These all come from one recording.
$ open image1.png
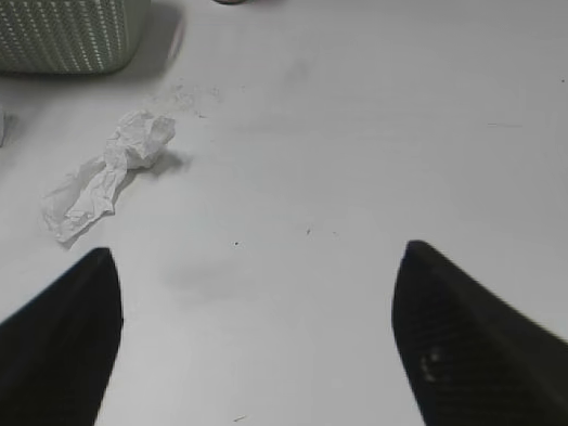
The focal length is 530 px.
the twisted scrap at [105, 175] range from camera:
406 mm
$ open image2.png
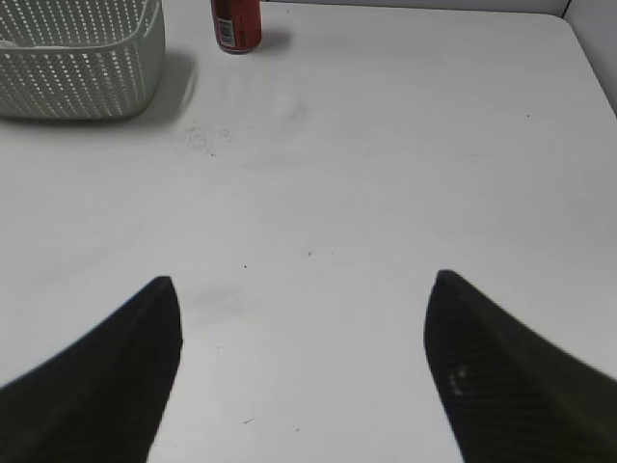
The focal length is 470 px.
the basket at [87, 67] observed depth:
411 mm
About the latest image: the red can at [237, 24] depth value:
531 mm
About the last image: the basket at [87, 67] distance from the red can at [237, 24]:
184 mm
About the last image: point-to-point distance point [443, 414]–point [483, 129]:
295 mm
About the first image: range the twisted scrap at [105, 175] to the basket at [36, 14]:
137 mm
